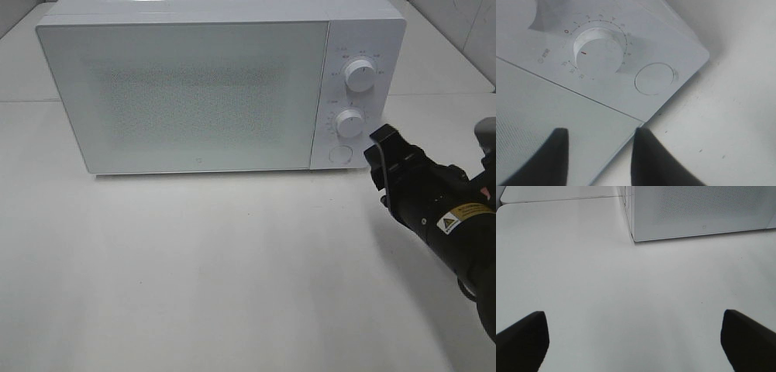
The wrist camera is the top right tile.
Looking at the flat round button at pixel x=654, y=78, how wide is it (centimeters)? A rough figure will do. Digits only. 3
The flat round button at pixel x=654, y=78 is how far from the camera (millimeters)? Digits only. 239
